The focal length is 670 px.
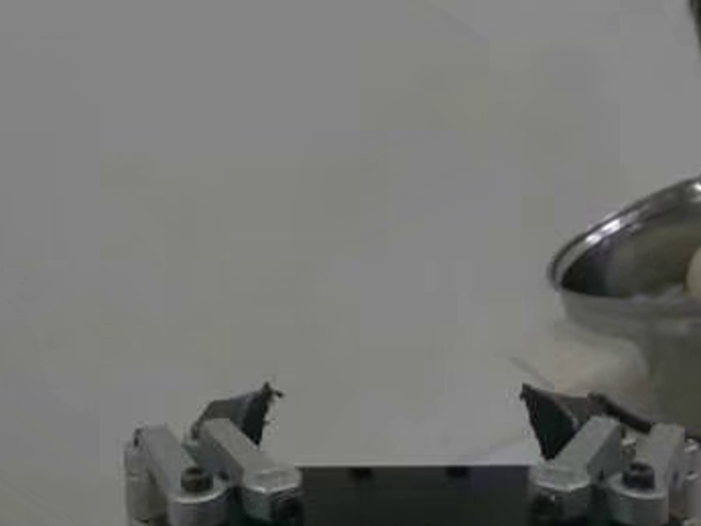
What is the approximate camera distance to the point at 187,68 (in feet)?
1.950

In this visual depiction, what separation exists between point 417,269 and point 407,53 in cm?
20.3

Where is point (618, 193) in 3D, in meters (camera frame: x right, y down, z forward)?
(0.266, -0.068, 0.654)

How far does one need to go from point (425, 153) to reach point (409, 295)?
0.139m

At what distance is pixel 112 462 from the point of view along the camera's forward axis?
2.151 ft

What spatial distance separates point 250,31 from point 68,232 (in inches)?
9.68

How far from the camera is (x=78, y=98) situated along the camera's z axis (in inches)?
23.23

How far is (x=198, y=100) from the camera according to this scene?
0.600m

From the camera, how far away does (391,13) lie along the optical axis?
60.0 centimetres

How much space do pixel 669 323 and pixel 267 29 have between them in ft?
1.441

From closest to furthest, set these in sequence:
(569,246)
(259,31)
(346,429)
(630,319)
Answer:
1. (630,319)
2. (569,246)
3. (259,31)
4. (346,429)

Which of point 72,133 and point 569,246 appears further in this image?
point 72,133

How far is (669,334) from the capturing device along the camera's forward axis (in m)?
0.294

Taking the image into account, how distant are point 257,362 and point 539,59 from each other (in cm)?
39.5

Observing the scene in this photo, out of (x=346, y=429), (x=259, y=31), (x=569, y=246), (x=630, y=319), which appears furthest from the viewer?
(x=346, y=429)

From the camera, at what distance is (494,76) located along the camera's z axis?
0.620 metres

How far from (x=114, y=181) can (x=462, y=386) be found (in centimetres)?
39.2

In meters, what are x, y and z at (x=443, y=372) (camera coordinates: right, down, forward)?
(0.095, 0.111, 0.680)

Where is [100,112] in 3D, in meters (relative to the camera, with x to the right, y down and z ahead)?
(-0.222, -0.134, 0.594)

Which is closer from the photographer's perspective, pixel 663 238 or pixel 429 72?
pixel 663 238

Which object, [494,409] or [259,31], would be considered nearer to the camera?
[259,31]

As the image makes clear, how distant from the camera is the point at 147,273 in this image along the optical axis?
2.053 ft

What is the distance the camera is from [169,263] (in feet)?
2.054
